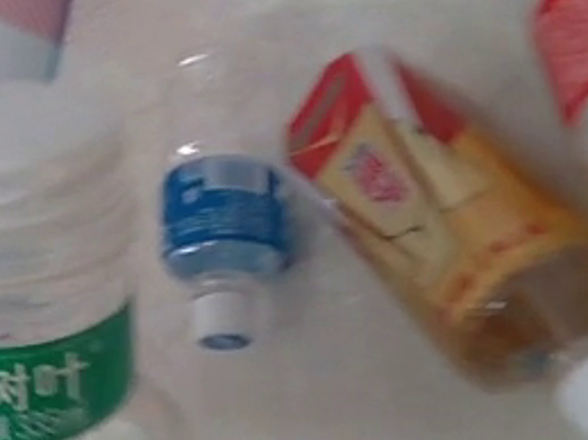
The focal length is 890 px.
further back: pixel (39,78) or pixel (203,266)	pixel (39,78)
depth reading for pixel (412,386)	37.8 cm
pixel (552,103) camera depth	36.5 cm
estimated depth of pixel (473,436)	34.8 cm
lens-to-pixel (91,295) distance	12.6 cm
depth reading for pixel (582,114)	28.4 cm
